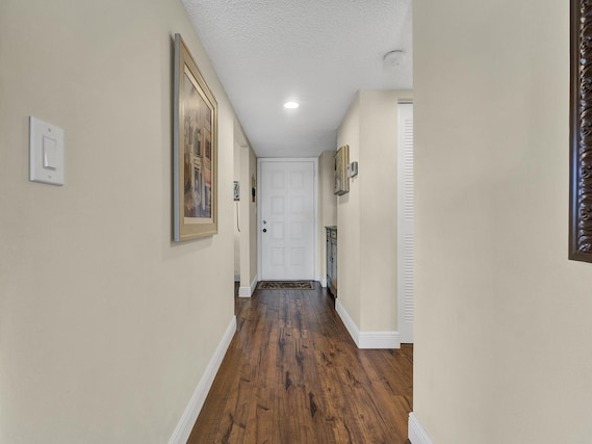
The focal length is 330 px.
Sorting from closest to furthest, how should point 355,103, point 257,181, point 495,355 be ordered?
point 495,355 < point 355,103 < point 257,181

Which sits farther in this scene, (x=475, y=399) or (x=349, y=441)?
(x=349, y=441)

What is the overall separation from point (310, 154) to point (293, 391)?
3973mm

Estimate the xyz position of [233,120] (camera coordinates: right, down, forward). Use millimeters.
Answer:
(-625, -1016, 3221)

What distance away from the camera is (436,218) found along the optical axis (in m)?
1.37

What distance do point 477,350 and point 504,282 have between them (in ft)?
0.90

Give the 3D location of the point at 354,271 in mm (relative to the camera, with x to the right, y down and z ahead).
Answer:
(544, 469, 3083)

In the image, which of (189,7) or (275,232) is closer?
(189,7)

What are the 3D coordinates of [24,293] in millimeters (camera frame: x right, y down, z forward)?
(-527, 139, 612)

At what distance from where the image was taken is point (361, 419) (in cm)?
179

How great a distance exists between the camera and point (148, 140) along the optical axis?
1.22 m

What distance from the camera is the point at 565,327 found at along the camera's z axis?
0.73 meters

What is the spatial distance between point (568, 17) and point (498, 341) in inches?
32.1

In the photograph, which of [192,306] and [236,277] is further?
[236,277]

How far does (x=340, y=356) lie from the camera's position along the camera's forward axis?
103 inches

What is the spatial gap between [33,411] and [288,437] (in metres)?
1.30

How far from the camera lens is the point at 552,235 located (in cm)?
77

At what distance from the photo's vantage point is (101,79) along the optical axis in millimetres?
891

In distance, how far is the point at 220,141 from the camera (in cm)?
261

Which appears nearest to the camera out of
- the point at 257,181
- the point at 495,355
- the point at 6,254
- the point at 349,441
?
the point at 6,254

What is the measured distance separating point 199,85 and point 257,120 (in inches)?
70.2

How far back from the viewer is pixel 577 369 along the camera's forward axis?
706 mm

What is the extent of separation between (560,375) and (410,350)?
216cm
